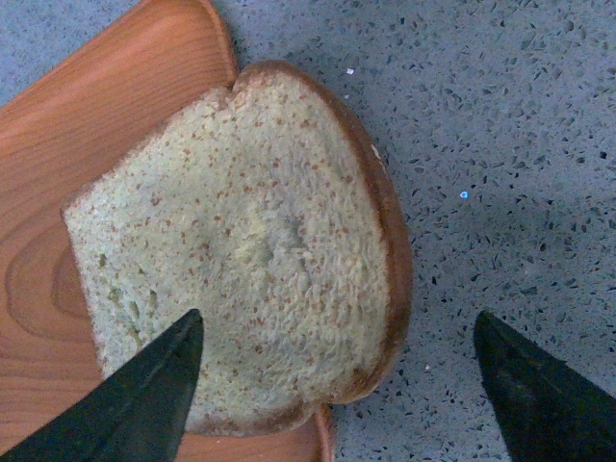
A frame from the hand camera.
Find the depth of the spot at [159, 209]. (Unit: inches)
5.6 inches
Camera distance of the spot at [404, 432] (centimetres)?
12.8 centimetres
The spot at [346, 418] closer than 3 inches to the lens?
no
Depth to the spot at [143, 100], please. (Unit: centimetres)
17.9 centimetres
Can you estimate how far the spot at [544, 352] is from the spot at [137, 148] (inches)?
5.8 inches
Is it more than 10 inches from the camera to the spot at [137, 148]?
no
